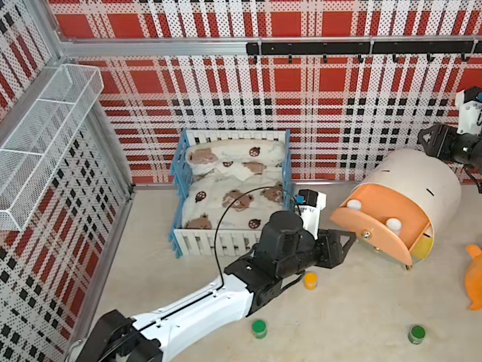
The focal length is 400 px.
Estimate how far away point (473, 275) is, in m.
0.975
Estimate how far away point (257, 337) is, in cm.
92.0
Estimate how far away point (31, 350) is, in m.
0.831
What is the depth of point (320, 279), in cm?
102.3
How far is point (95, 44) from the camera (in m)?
0.904
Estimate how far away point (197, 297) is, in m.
0.550
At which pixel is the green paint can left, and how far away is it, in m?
(259, 328), 0.901 m
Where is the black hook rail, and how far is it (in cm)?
(358, 48), 89.8 cm
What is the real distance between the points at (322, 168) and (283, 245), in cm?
67.7
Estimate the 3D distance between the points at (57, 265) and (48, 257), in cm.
4.3
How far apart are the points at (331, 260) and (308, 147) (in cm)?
57.7
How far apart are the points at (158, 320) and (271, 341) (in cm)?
47.0
